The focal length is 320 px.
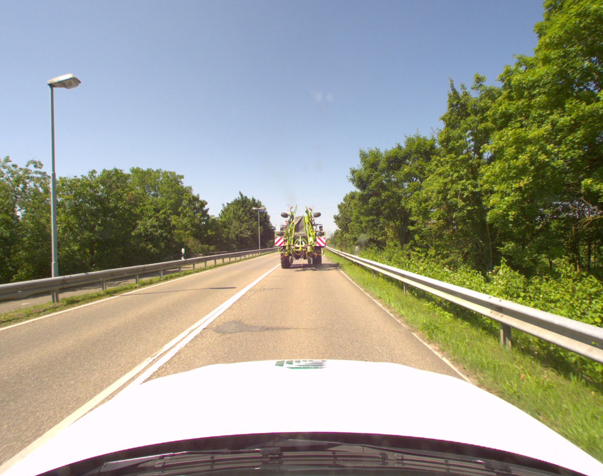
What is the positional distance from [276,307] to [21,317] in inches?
208

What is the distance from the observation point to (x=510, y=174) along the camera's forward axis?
23.7ft

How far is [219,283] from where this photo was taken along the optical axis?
38.8 ft

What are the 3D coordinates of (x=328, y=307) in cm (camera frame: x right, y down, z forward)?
(61, 156, 724)

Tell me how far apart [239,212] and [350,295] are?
56.6 m

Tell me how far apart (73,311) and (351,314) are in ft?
20.6

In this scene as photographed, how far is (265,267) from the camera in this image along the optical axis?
19.0 metres

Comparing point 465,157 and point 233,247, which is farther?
point 233,247

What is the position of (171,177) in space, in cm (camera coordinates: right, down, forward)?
(-2496, -1149, 6047)

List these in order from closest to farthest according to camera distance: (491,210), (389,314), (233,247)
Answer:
(389,314) < (491,210) < (233,247)

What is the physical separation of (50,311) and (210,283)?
5174 millimetres

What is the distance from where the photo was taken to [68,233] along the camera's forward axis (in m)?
18.0

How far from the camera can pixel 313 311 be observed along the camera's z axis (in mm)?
6717

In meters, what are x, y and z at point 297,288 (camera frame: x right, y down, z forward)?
(-0.14, 1.60, 10.14)

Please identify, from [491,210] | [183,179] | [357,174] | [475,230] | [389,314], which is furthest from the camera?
[183,179]

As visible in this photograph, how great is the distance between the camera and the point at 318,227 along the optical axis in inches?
634

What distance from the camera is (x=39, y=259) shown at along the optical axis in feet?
45.2

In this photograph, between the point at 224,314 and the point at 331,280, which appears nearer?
the point at 224,314

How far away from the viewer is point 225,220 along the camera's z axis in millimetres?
55969

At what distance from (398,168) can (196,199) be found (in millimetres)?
29679

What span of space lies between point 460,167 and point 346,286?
655cm

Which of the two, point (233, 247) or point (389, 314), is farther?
point (233, 247)

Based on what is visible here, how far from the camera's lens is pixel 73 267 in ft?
51.0
